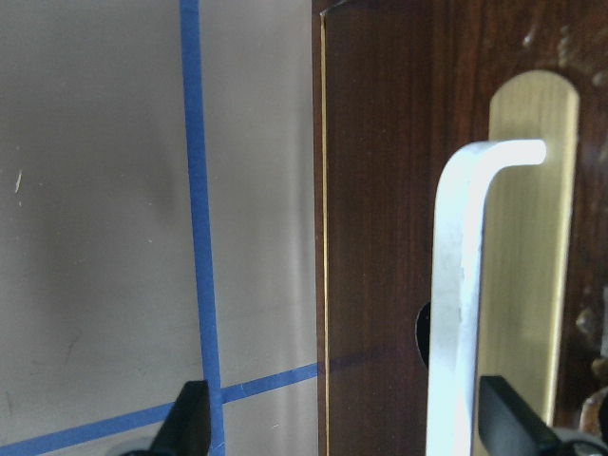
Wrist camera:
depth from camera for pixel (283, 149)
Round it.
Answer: roughly 0.26 metres
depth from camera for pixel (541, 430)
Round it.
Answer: roughly 0.11 metres
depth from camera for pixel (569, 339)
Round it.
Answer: roughly 0.13 metres
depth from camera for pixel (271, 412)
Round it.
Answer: roughly 0.29 metres
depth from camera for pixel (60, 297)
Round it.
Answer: roughly 0.22 metres
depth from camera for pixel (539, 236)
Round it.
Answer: roughly 0.13 metres
